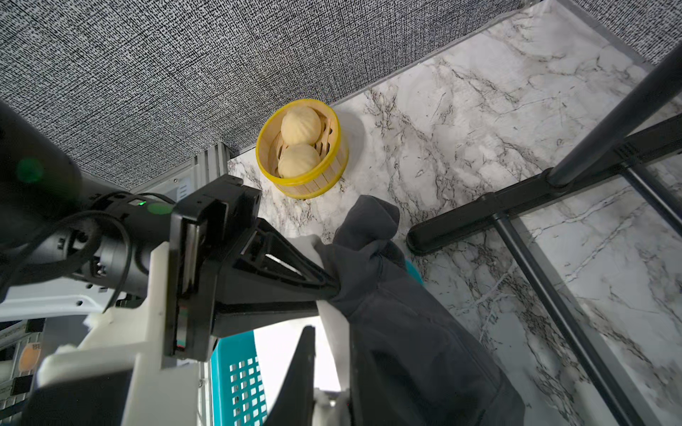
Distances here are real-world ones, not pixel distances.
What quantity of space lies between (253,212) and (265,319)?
2.65 inches

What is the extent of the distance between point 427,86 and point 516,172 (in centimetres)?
21.5

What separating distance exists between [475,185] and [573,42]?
0.975 feet

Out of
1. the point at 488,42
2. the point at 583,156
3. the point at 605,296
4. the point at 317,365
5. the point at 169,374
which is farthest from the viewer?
the point at 488,42

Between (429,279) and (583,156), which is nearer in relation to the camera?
(583,156)

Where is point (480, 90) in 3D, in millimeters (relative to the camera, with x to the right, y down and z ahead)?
(263, -191, 420)

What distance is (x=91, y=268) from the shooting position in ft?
0.448

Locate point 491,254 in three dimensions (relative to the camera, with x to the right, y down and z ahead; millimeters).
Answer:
(223, 62, 332)

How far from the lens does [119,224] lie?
0.437ft

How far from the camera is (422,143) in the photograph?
0.418m

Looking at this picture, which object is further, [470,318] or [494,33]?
[494,33]

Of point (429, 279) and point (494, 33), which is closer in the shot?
point (429, 279)

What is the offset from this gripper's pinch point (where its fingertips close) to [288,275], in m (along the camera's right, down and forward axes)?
(-0.032, -0.005, 0.076)

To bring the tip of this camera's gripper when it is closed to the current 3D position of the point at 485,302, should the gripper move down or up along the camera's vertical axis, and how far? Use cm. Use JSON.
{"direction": "down", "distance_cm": 6.9}

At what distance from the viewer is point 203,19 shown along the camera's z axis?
376 mm

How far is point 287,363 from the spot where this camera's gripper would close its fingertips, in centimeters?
17.1

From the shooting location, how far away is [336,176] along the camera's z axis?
42.3 centimetres

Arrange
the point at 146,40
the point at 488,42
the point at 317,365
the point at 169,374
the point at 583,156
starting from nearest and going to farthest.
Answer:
the point at 169,374
the point at 317,365
the point at 583,156
the point at 146,40
the point at 488,42

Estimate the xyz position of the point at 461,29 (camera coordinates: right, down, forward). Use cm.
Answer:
(27.8, -35.4, 50.8)

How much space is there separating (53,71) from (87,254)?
450 mm

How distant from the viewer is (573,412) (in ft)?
0.856

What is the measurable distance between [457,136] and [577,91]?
18.5 cm

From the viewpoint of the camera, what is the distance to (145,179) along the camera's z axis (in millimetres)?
601

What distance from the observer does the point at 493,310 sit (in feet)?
1.020

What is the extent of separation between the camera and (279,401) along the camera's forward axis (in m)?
0.060

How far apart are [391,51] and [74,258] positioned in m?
0.574

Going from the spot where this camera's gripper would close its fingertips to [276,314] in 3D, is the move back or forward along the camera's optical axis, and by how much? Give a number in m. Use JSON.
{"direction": "forward", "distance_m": 0.056}
